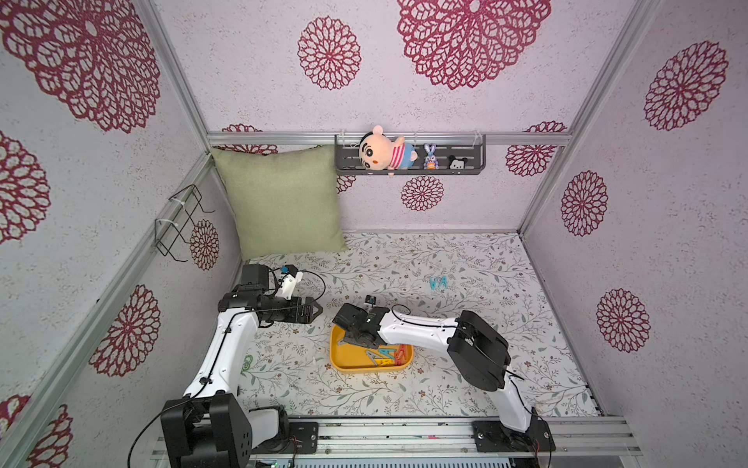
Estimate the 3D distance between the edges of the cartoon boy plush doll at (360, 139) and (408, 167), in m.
0.170
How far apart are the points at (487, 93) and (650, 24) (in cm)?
37.7
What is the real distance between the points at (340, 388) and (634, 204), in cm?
93.4
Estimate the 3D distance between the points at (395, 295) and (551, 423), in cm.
57.2
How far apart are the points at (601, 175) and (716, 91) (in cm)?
30.7
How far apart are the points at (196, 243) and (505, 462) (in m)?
1.072
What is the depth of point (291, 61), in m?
0.801
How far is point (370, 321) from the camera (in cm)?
67.2
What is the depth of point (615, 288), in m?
0.817
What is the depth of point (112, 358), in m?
0.629
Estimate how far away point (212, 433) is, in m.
0.403
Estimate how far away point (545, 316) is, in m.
0.987
